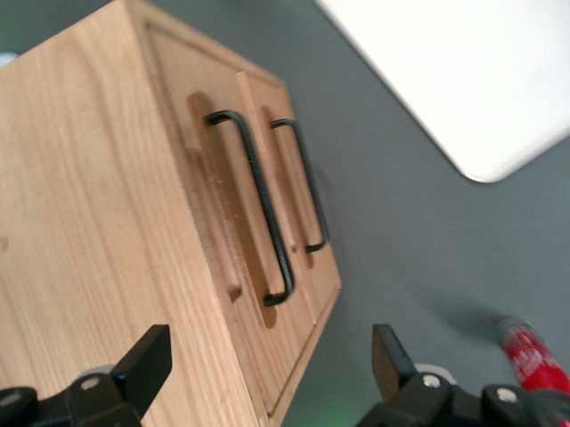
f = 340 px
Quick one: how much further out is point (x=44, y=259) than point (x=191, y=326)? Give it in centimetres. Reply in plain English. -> Roughly 4.0 cm.
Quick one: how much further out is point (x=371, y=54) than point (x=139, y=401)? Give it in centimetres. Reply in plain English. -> Roughly 37.8 cm.
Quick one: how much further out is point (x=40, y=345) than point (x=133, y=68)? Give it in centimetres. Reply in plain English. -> Roughly 7.8 cm.
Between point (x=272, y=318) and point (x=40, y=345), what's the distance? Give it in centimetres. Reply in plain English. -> Estimated: 21.2 cm.
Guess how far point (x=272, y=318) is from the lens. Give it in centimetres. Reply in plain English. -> I'd estimate 30.5 cm.
